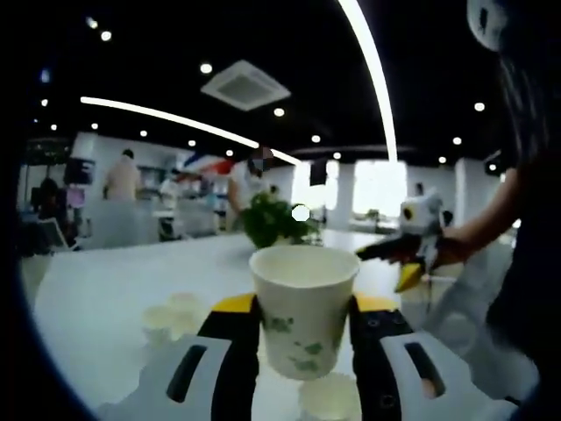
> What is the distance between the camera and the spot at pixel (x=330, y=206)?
Close to 583 centimetres.
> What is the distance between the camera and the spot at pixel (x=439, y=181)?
Close to 416 centimetres.
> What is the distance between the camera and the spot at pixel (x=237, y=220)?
Close to 160 centimetres.
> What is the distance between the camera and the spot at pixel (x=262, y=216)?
Close to 77 centimetres.
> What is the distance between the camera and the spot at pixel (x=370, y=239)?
Close to 161 centimetres.
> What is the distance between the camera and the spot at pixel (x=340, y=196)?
Close to 568 centimetres.
